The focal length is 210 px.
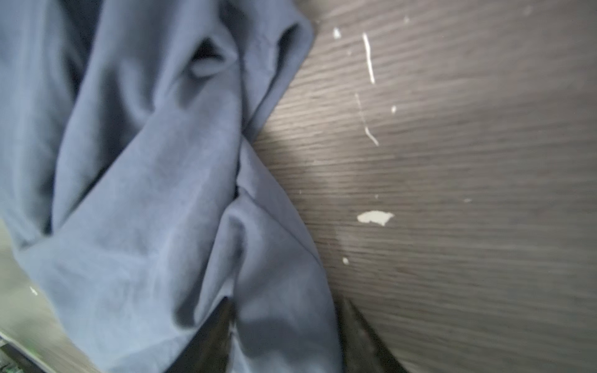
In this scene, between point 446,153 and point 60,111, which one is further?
point 60,111

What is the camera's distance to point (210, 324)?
7.4cm

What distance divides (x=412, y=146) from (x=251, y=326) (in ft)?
0.28

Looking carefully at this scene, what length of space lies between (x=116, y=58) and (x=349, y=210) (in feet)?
0.35

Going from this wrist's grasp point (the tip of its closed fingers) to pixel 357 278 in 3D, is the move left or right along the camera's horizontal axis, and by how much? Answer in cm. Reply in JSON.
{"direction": "right", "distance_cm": 2.8}

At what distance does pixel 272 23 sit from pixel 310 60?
0.02 metres

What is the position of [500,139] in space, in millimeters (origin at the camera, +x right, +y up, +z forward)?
(64, 14, 64)

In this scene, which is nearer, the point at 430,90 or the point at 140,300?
the point at 430,90

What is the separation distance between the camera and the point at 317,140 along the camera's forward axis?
87 millimetres

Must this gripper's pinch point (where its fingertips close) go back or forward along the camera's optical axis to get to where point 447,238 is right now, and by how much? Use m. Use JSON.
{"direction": "back", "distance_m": 0.022}

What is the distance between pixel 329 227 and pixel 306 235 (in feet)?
0.04

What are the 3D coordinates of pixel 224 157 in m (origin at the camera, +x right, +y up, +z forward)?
(-0.028, 0.012, 0.087)

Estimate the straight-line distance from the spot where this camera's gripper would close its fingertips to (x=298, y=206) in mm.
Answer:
43

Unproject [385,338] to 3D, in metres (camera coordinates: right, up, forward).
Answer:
(0.040, -0.060, 0.089)

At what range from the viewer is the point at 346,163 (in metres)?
0.08

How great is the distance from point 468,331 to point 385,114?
79 mm

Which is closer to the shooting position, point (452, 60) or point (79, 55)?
point (452, 60)

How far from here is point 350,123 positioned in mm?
81

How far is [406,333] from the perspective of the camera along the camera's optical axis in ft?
0.28

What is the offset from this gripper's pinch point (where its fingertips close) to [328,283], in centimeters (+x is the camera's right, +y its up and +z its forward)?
(1.6, 0.9, 0.1)

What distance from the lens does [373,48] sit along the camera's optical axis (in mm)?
73

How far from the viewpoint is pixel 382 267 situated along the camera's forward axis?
85 mm

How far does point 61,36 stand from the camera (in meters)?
0.09

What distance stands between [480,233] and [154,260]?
0.13 meters

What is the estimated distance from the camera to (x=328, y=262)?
0.10m
